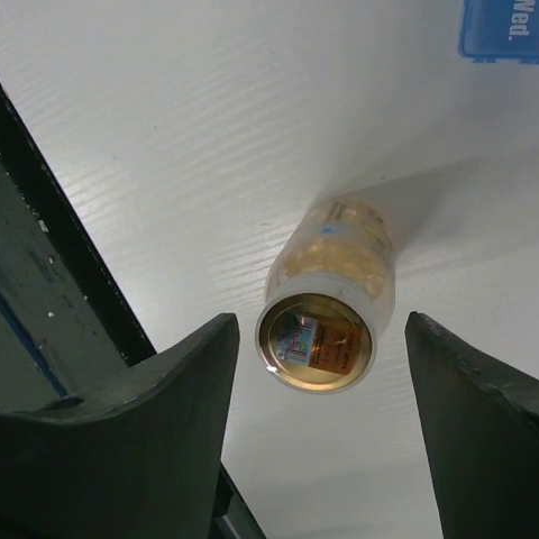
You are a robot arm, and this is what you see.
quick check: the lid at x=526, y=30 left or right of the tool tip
right

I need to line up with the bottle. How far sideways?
2 mm right

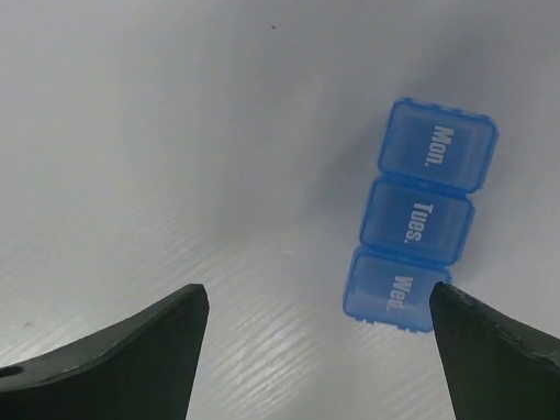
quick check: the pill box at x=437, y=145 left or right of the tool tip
right

